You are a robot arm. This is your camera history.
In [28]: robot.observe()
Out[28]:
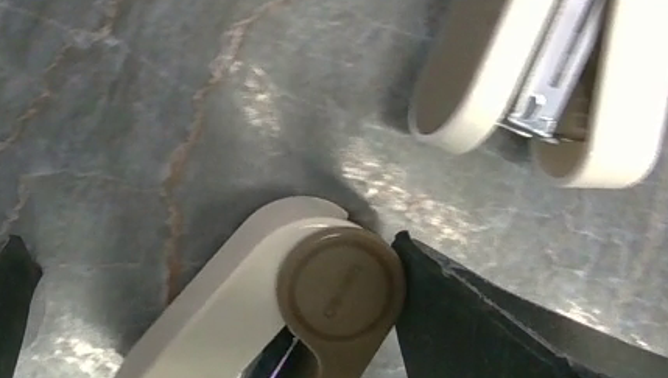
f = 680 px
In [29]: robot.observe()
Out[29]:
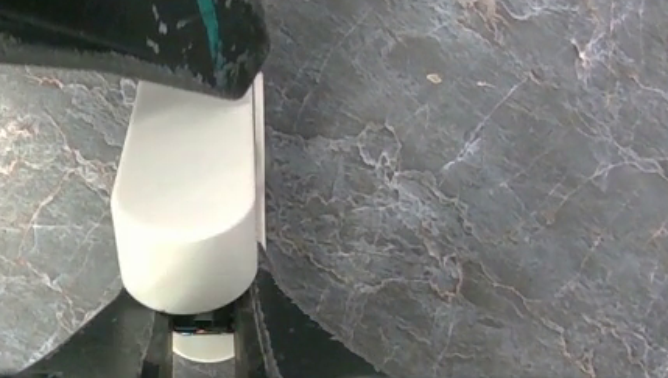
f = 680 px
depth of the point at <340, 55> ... 16.9 cm
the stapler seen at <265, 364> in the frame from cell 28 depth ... 14.0 cm
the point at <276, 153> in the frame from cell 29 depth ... 16.5 cm
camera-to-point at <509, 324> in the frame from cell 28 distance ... 10.2 cm
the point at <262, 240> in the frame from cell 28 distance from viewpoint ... 13.3 cm
